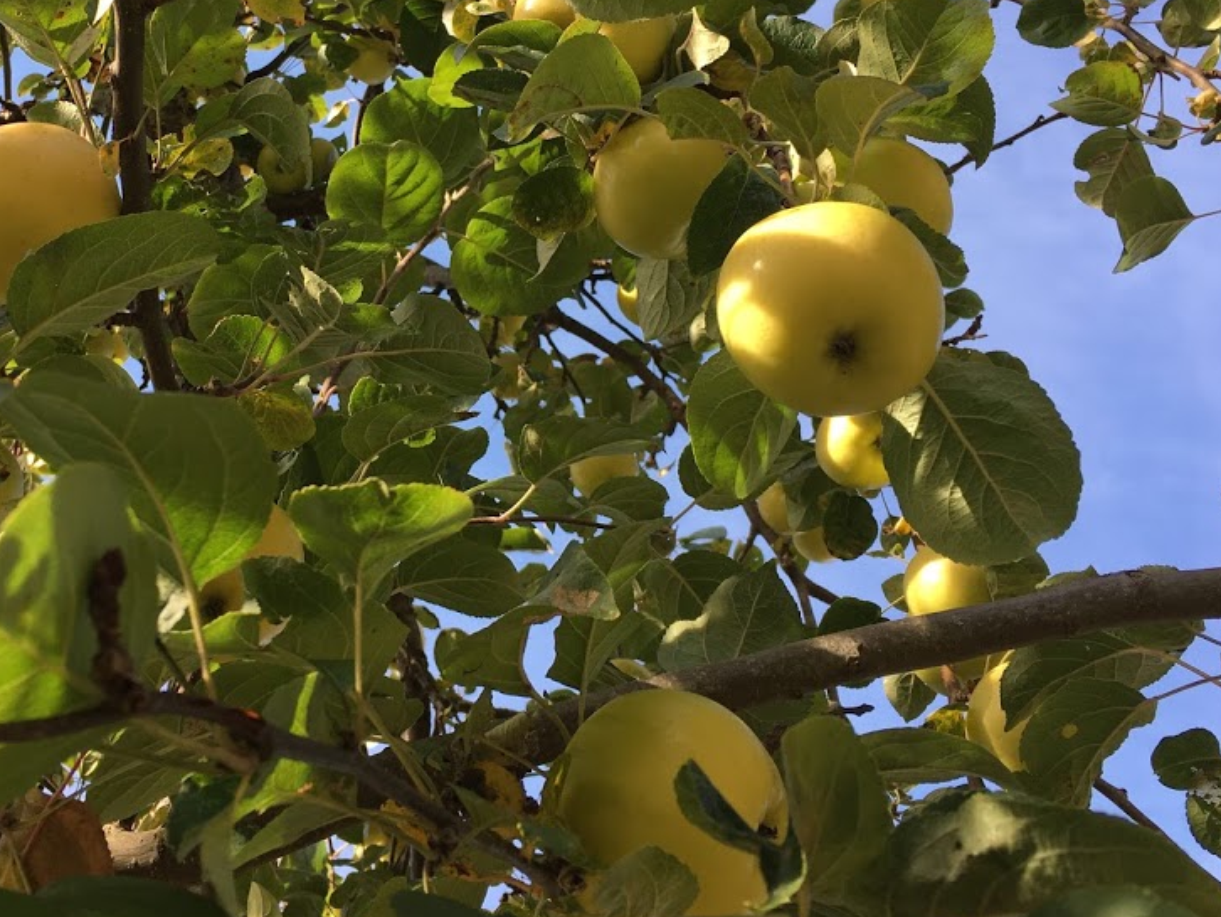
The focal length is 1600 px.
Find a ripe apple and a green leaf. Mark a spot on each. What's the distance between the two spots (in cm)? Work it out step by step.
Ripe apple: pixel (643, 789), depth ~ 46.9 cm
Green leaf: pixel (7, 648), depth ~ 31.1 cm
Gap across the image ~ 16.5 cm
Depth gap = 46.9 - 31.1 = 15.8 cm
Total distance = sqrt(gap across the image**2 + depth gap**2) = sqrt(16.5**2 + 15.8**2) = 22.8 cm
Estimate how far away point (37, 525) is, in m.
0.306
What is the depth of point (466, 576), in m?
0.600
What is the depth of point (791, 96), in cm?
54.4
